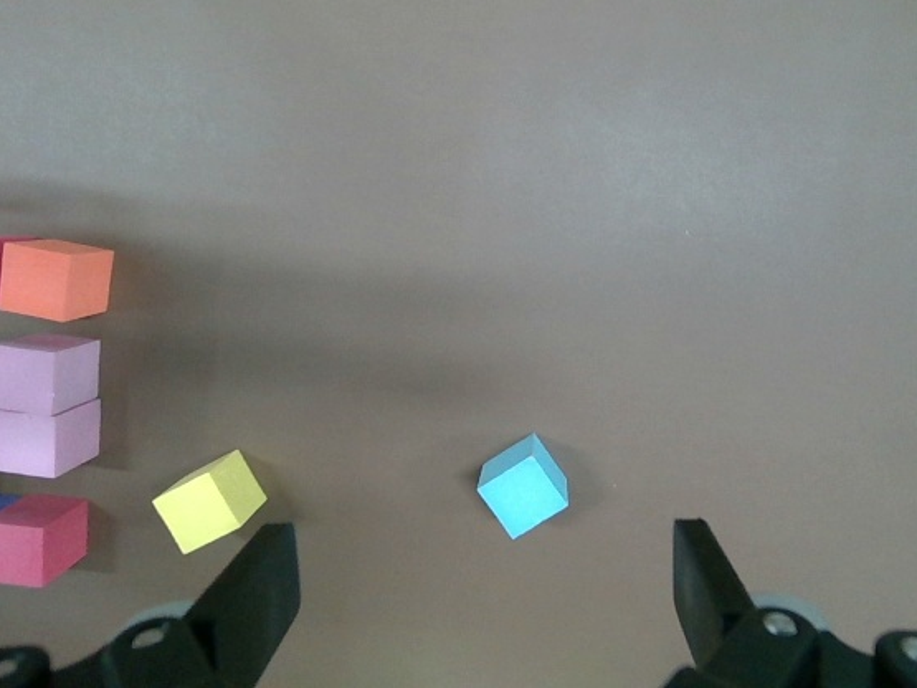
Planning a pinch grasp on the sky-blue cube at (522, 488): how wide is it? Answer in meters. Answer: 0.073 m
Work out how far the red block at (42, 531) is from the camera's viewpoint. Answer in meters. Answer: 0.595 m
